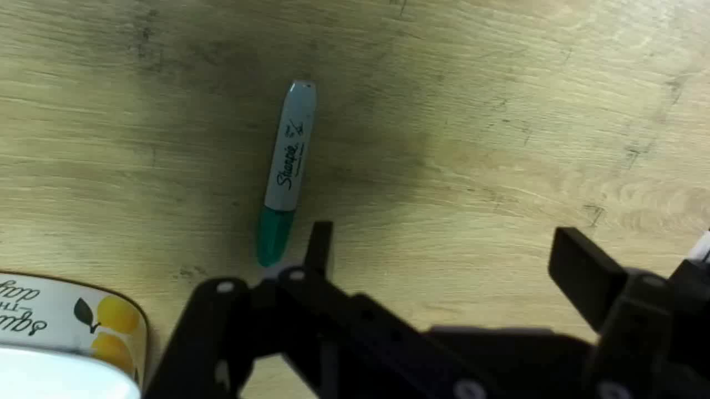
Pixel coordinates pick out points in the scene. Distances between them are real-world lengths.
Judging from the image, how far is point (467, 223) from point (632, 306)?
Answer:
About 10.1 in apart.
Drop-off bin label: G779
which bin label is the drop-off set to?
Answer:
The drop-off bin label is G779.
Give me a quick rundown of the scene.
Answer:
A Sharpie marker with a green cap lies on a light wood-grain surface. A white item with yellow fruit and black lettering is partly in view at the lower left. Black gripper parts fill the bottom edge.
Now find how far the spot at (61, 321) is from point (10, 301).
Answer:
Roughly 1.2 in in a straight line.
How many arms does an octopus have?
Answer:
Eight arms.
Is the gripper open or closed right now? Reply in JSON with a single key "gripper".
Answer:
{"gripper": "open"}
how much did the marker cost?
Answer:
Can't tell from the photo.
